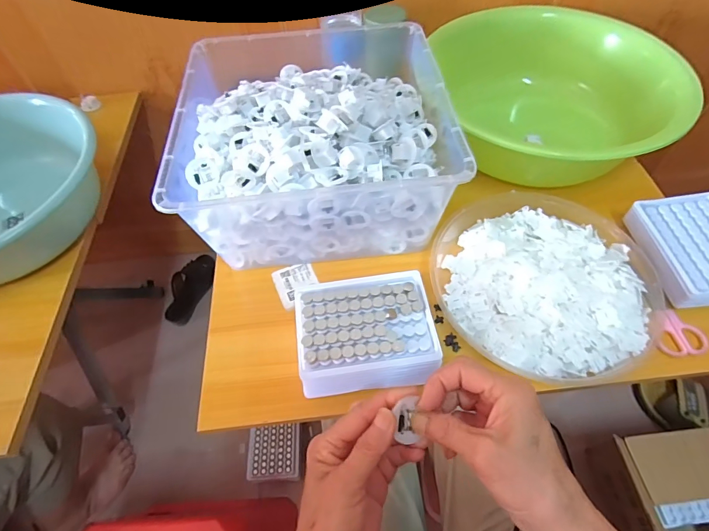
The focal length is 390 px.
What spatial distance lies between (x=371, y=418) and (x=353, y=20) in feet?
1.927

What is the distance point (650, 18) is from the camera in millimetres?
658

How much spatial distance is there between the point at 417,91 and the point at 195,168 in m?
0.300

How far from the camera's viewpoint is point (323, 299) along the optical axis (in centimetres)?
38.8

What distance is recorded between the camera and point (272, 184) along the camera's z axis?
0.393m

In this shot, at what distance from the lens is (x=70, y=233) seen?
1.597 ft

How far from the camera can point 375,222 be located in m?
0.412

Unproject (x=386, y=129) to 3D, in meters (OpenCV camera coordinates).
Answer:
(0.034, -0.145, 0.411)

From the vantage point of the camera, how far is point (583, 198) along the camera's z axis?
53.9 cm

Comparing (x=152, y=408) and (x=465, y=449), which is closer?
(x=465, y=449)

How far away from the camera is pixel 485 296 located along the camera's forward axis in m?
0.424

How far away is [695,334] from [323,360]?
1.291 feet

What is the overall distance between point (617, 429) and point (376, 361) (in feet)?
2.556

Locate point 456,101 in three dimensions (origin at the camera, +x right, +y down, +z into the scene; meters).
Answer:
(0.174, -0.278, 0.656)

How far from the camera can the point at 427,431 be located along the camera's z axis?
0.265 metres

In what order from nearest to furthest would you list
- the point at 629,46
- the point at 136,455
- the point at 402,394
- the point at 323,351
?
the point at 402,394
the point at 323,351
the point at 629,46
the point at 136,455

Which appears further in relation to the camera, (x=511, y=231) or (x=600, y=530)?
(x=511, y=231)

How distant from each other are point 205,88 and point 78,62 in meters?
0.344

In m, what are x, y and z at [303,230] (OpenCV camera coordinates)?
(-0.055, -0.038, 0.420)

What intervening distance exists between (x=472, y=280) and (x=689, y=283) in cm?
22.1

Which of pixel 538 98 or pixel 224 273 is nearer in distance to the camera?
pixel 224 273

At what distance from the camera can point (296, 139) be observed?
41.3 cm

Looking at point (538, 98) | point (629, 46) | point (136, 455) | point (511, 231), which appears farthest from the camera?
point (136, 455)
